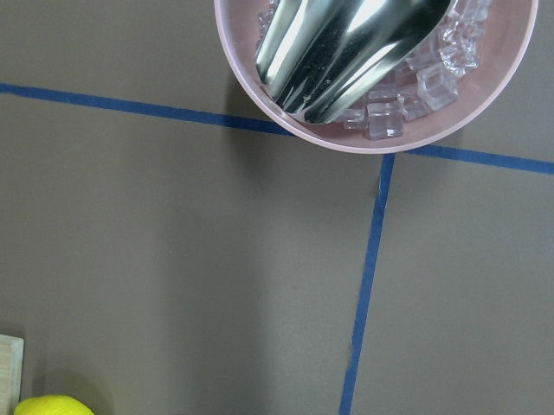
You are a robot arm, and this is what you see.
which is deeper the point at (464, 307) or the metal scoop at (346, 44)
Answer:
The point at (464, 307) lies farther out.
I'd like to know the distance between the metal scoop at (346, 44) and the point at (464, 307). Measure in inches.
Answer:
~9.7 in
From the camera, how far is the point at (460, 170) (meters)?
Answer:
Close to 0.346 m.
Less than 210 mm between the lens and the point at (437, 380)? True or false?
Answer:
False
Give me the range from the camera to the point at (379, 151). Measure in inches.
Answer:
The point at (379, 151) sits about 10.1 in away.
